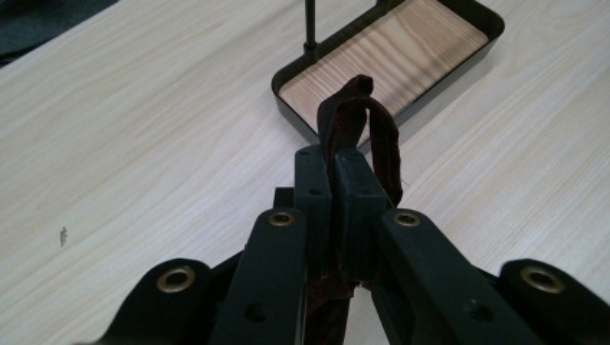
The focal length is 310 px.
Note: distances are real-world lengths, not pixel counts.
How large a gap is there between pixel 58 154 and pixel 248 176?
181mm

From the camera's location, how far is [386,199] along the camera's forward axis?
83mm

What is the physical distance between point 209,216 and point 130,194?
2.93 inches

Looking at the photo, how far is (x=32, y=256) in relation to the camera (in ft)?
0.821

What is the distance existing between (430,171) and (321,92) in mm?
116

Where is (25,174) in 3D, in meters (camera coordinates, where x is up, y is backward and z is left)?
(-0.002, -0.279, 0.253)

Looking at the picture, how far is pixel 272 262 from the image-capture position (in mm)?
63

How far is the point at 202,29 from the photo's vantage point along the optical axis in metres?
0.333

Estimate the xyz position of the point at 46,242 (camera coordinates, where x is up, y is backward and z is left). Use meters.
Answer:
(-0.057, -0.254, 0.212)

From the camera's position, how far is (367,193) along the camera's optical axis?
0.278 feet

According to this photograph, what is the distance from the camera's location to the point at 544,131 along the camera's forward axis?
0.860ft

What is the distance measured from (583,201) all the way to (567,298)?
0.247m

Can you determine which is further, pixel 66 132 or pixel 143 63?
pixel 143 63

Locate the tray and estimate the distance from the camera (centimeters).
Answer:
[495, 22], 27.7 centimeters

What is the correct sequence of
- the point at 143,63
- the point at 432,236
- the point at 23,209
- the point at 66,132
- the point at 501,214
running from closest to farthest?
the point at 432,236 < the point at 501,214 < the point at 23,209 < the point at 66,132 < the point at 143,63

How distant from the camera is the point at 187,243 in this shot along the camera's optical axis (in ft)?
0.809

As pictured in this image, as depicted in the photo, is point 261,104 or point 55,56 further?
point 55,56

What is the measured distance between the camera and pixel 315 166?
0.104 metres
